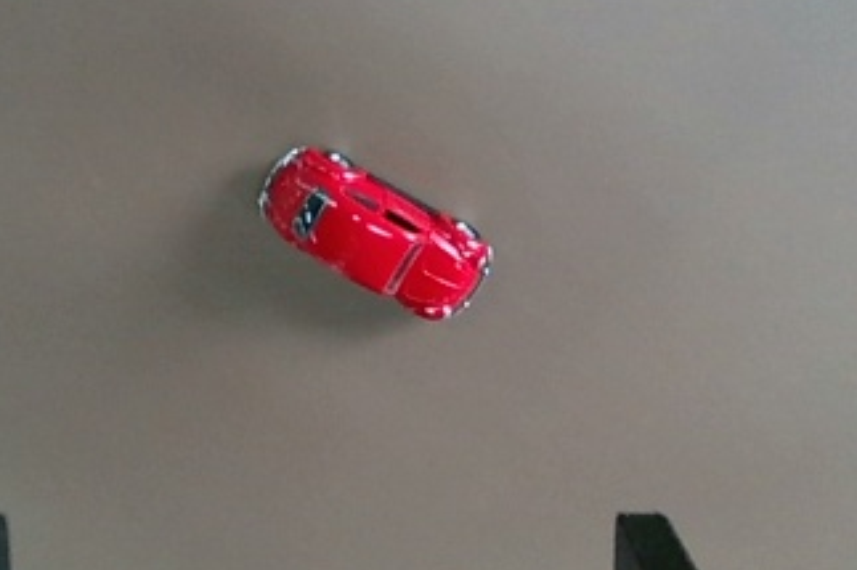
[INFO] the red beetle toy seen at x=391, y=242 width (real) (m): 0.047
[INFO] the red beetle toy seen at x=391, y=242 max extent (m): 0.109
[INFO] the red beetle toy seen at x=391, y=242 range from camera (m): 0.457
